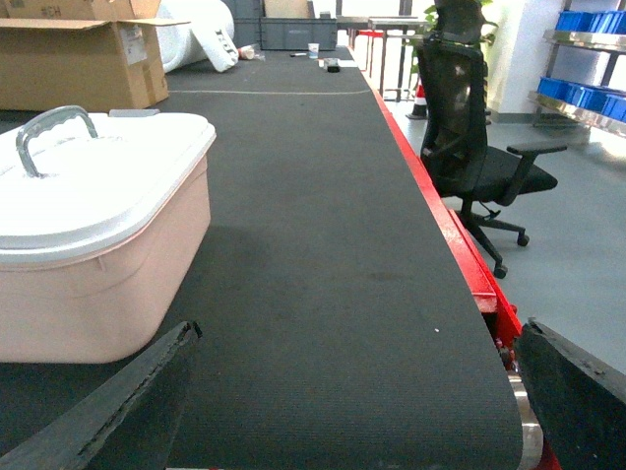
Tell me if the spot at (229,154) is farther away than the spot at (36,178). True or false?
True.
Tell me if the box located at (101,284) is farther away than the black office chair located at (470,147). True or false?
False.
Tell me if the spot at (16,444) is farther away than the spot at (302,197). True or false?
False.
Tell me if the spot at (292,358) is farther away than the spot at (110,432). True or false?
True.
Please tell me the depth of the spot at (30,359) as seen from the camera. Answer in a sentence.
It's roughly 342mm from the lens.
What's the straight distance from the black office chair located at (470,147) over to the box located at (101,284)? Answer in a sentence.
It comes to 1613mm.
